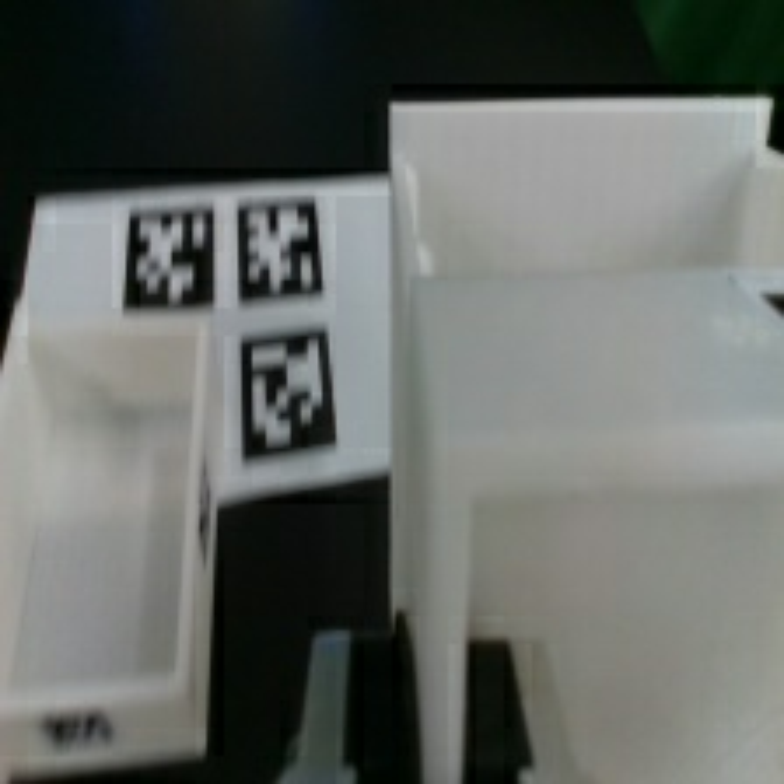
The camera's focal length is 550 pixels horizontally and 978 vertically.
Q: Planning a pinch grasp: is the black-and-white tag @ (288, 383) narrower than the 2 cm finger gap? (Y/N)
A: N
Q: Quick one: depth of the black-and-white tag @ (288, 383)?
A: 30 cm
